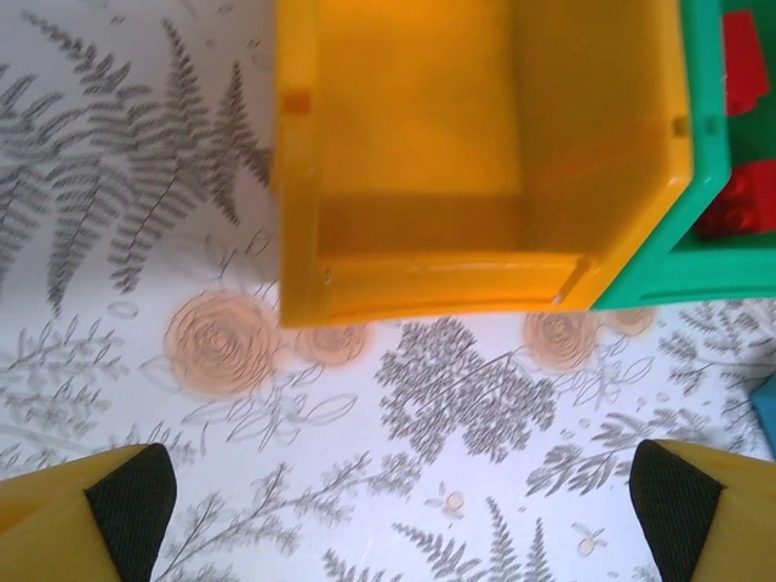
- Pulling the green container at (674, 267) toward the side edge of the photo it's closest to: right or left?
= right
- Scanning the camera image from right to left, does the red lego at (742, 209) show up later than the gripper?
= no
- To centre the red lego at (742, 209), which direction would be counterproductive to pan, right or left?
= left
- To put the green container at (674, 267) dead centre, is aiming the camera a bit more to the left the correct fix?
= no
